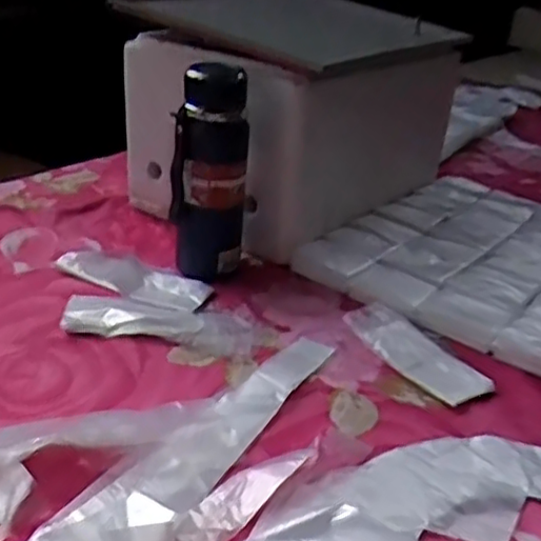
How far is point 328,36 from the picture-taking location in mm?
1170

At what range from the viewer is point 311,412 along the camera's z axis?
627mm

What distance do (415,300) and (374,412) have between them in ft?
0.591

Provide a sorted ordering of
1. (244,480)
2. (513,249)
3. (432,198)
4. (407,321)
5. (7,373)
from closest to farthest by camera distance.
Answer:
(244,480), (7,373), (407,321), (513,249), (432,198)

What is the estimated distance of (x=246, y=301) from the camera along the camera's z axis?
2.552ft

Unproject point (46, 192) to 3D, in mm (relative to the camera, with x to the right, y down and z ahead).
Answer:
(-321, -112, 1010)

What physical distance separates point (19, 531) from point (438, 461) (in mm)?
330

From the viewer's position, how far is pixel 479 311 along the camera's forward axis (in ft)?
2.500

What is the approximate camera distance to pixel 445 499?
1.763ft

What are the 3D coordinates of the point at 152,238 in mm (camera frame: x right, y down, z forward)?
(-153, -41, 908)

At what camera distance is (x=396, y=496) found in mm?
535

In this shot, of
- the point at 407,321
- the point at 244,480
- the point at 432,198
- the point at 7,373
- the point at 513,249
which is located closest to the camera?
the point at 244,480

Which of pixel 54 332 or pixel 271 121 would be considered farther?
pixel 271 121

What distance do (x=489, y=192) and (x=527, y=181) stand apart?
15.2cm

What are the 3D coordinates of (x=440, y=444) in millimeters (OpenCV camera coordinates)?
(146, 150, 599)

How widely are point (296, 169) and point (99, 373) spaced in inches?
12.84

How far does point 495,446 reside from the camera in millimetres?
594

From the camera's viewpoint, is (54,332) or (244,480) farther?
(54,332)

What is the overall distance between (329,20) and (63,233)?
1.820ft

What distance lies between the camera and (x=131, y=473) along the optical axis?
1.734ft

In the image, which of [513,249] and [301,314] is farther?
[513,249]

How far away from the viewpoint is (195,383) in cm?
64.7

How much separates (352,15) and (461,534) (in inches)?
31.48
